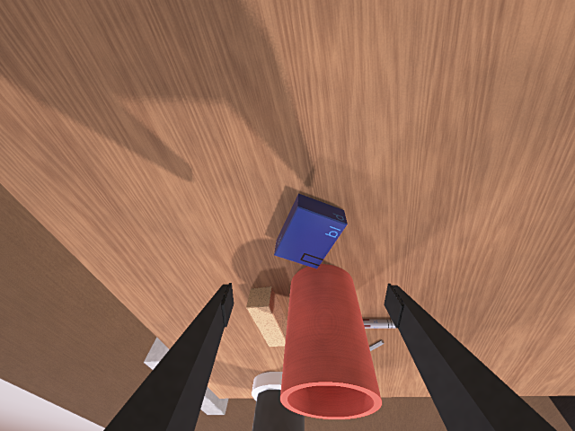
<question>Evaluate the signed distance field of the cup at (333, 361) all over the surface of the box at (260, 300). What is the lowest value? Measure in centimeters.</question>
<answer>2</answer>
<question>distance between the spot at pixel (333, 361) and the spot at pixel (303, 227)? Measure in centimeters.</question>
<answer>9</answer>
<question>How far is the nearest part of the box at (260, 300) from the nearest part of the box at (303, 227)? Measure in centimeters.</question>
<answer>6</answer>
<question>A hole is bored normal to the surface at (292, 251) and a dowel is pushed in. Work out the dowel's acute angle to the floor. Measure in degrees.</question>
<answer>90</answer>
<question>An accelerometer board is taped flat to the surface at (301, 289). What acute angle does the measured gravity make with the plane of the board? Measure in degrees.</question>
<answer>2</answer>
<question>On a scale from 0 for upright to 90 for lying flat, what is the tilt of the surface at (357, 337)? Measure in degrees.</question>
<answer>2</answer>
